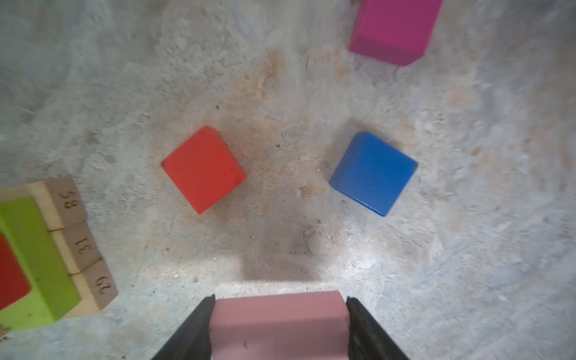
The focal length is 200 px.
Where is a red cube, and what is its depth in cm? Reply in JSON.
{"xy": [202, 168], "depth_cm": 9.5}
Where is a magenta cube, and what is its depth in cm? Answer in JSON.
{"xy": [394, 24], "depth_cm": 8.2}
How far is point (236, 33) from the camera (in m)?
0.097
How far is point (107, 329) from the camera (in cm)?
13.9
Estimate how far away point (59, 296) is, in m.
0.103
